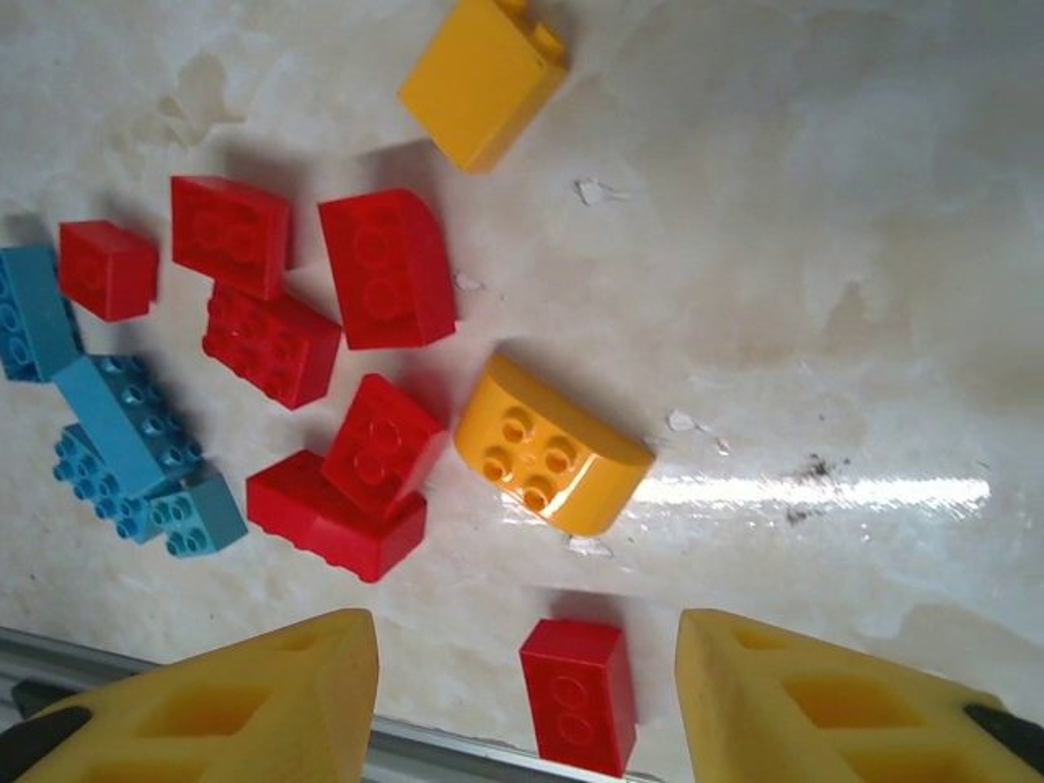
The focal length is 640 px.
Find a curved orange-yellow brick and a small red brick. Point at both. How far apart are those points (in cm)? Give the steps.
Curved orange-yellow brick: pixel (547, 446), depth: about 19.5 cm
Small red brick: pixel (579, 694), depth: about 21.7 cm
Difference in the image plane: about 8.7 cm
Depth difference = 21.7 - 19.5 = 2.2 cm
Distance = sqrt(difference in the image plane^2 + depth difference^2) = sqrt(8.7^2 + 2.2^2) = 9.0 cm
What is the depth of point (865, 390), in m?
0.170
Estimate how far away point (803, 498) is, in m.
0.186
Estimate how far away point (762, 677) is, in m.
0.069
